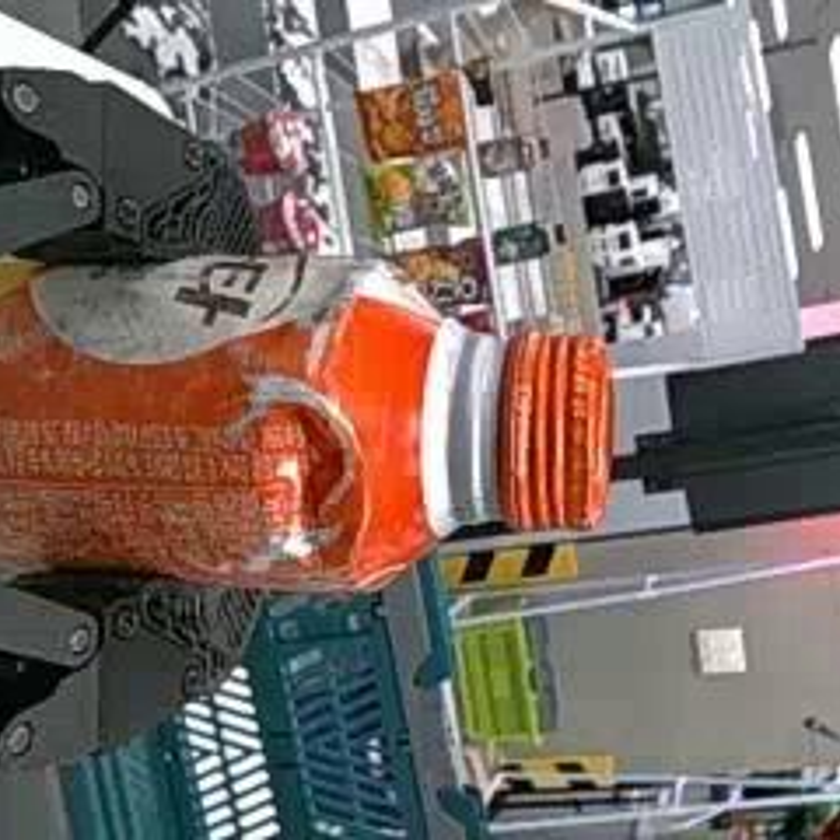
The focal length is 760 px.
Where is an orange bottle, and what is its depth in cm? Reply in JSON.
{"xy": [222, 421], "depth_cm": 12.3}
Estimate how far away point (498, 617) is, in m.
1.989
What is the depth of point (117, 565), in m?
0.139
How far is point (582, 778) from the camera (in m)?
2.258
